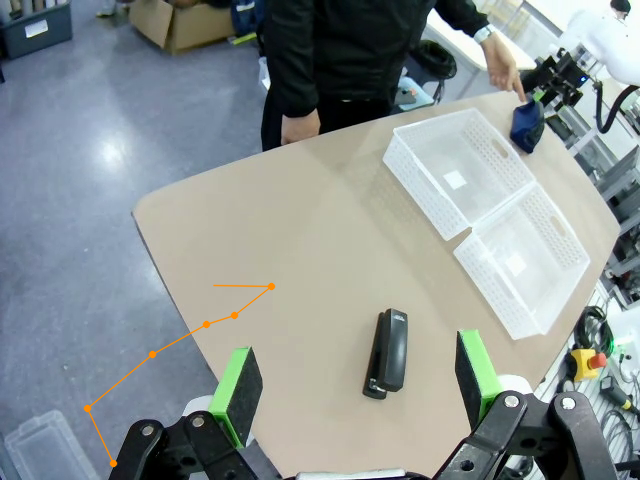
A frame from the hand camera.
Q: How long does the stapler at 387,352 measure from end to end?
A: 12.0 cm.
